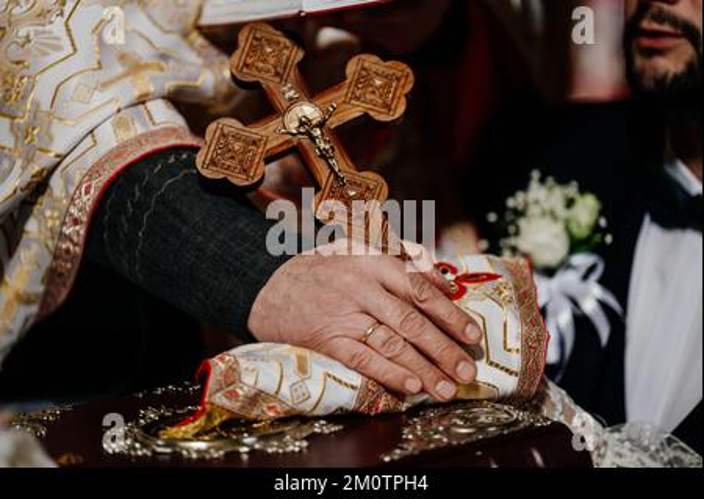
Question: Determine whether the white floral boutonniere at (560, 257) is wider than 0.14 metres. Answer yes or no.
Answer: No

Question: real length of the white floral boutonniere at (560, 257)? Round it. Reply in plain English.
Answer: At its longest, the white floral boutonniere at (560, 257) measures roughly 0.2 metres.

